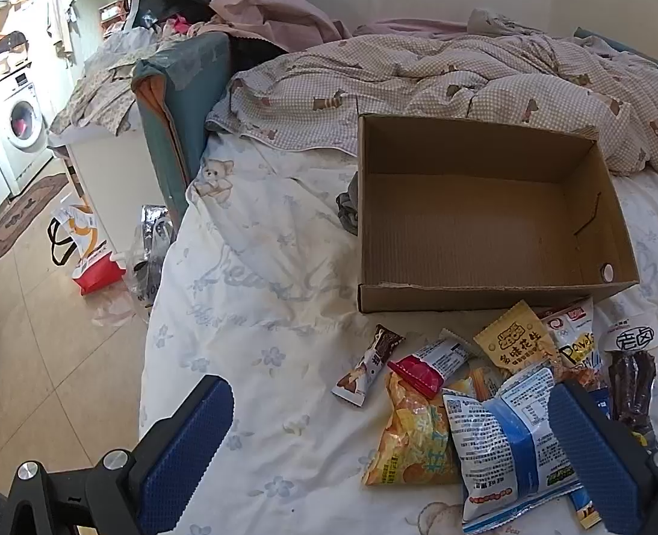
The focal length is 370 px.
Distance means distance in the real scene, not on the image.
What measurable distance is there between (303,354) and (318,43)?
1.097m

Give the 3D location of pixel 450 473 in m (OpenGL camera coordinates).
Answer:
(0.084, -0.152, -0.231)

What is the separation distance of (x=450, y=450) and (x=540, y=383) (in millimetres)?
85

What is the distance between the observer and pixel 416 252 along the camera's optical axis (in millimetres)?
403

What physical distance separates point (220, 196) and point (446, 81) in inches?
18.81

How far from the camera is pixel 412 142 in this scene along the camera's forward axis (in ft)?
1.264

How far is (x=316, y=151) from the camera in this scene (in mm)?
643

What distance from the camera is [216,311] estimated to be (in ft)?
1.277

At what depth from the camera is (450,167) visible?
42.2 centimetres

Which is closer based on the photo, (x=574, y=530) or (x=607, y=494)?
(x=607, y=494)

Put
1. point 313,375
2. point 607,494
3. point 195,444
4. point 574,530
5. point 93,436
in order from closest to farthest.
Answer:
point 607,494
point 195,444
point 574,530
point 313,375
point 93,436

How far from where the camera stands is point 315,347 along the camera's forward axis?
1.122 ft

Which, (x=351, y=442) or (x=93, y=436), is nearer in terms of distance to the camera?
(x=351, y=442)

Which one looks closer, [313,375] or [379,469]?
[379,469]

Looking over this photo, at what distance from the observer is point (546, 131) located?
0.336m

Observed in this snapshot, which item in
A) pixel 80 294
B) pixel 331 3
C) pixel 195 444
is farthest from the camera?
pixel 331 3

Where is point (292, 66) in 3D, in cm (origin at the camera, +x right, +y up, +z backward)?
(-10.1, 46.5, -77.5)

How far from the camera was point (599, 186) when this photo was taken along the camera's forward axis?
333mm

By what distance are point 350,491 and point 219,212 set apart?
0.410m

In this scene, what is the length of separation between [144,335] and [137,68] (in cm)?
74.1

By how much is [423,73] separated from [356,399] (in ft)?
2.211

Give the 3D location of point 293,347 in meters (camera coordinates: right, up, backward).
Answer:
(-0.035, -0.075, -0.346)

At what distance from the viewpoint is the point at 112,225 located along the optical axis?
946 mm
